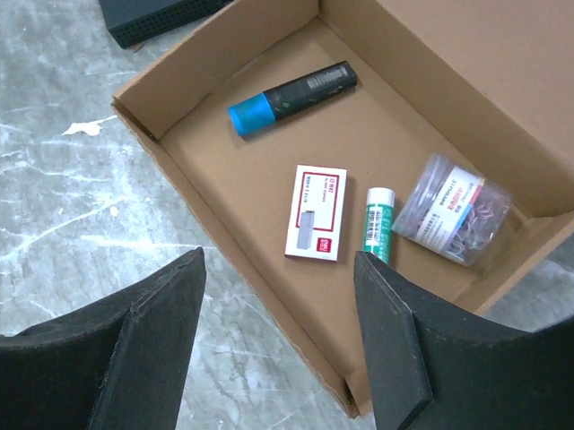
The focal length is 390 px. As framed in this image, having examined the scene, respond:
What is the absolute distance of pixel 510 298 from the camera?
0.269m

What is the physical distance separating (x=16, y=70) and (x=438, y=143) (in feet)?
1.254

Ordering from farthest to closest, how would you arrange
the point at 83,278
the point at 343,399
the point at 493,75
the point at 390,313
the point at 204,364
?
the point at 83,278, the point at 204,364, the point at 493,75, the point at 343,399, the point at 390,313

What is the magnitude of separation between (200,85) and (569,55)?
26.4 cm

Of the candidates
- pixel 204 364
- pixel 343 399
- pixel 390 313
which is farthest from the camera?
pixel 204 364

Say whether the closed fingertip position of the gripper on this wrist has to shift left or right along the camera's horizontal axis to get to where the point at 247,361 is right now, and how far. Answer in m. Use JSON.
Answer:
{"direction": "left", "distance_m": 0.025}

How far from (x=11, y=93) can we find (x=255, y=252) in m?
0.274

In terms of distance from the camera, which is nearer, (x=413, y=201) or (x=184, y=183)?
(x=413, y=201)

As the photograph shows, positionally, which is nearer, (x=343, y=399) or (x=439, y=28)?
(x=343, y=399)

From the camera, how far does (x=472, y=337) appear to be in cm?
6.5

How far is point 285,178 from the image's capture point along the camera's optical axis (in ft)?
1.000

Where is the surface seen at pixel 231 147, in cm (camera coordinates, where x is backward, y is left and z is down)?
(-31.6, 4.5, -5.5)

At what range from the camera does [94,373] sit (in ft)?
0.224

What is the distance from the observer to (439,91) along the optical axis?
275mm

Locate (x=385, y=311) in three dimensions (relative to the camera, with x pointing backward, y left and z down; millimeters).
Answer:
(-99, -25, 25)

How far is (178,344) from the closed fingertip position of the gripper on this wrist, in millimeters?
50

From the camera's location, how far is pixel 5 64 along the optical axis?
36.6cm

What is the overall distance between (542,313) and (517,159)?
0.108 metres

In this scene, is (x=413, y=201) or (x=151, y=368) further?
(x=413, y=201)

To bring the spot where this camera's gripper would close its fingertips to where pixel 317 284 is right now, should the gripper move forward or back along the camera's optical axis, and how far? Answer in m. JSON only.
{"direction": "forward", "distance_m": 0.133}

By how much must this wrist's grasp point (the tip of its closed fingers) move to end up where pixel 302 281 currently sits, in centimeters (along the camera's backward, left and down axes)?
(-13.5, -1.4, 3.1)

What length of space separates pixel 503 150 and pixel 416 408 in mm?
235

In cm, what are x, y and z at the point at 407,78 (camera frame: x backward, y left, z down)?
(-29.4, -9.2, -10.4)

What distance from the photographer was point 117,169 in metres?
0.325

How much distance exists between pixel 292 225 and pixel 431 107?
0.138 metres

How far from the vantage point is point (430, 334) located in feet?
0.223

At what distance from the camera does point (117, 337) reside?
7.7 centimetres
